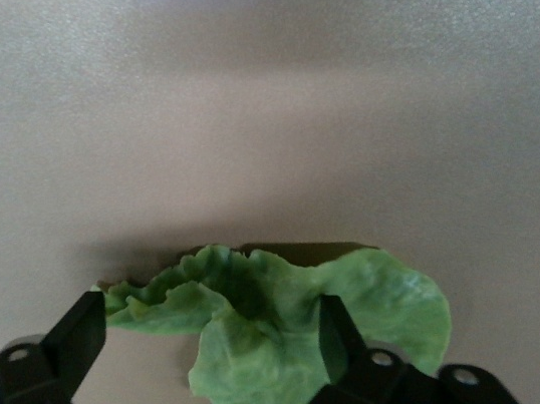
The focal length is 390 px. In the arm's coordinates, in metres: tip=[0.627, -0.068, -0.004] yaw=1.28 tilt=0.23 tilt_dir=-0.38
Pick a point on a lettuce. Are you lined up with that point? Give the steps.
Lettuce: pixel (265, 320)
Spot straight below the gripper: (212, 315)
Gap right in the image ≈ 0.022 m
Gap up in the image ≈ 0.008 m
Image right, in the arm's axes = (cos(yaw), sin(yaw)) = (cos(1.28), sin(1.28)) = (0.287, 0.958)
Image up, in the arm's axes = (-sin(yaw), cos(yaw)) = (-0.958, 0.287)
Move = gap right · image right + gap up · image up = 0.022 · (0.287, 0.958) + 0.008 · (-0.958, 0.287) = (-0.001, 0.023) m
New position = tip + move = (0.627, -0.068) + (-0.001, 0.023) = (0.626, -0.045) m
Distance to move = √((-0.001)² + 0.023²) = 0.023 m
Lined up (within 0.02 m)? 0.023 ≥ 0.02, so no
